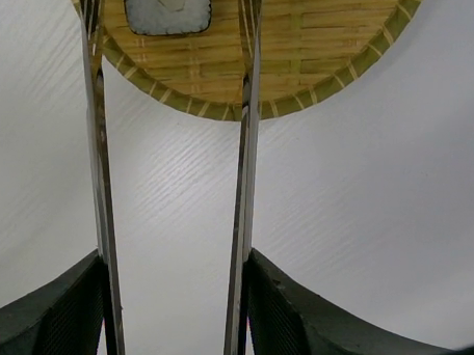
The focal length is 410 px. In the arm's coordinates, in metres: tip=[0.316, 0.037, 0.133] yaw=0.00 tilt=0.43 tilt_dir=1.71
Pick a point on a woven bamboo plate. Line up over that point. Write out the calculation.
Woven bamboo plate: at (337, 5)
Where the gripper would land: (188, 150)
Offset right in the image ≈ 0.074 m
Offset up in the image ≈ 0.084 m
Image right, in the arm's axes = (cos(yaw), sin(yaw)) = (cos(0.00), sin(0.00)) = (1.000, 0.000)
Image up, in the arm's axes = (-sin(yaw), cos(yaw)) = (0.000, 1.000)
Move = offset right × image right + offset up × image up = 0.074 × (1.000, 0.000) + 0.084 × (0.000, 1.000) = (0.074, 0.084) m
Target = tip + move = (0.316, 0.037) + (0.074, 0.084) = (0.390, 0.121) m
Distance to move = √(0.074² + 0.084²) = 0.112 m
Lined up before moving (within 0.02 m)? 0.112 ≥ 0.02, so no
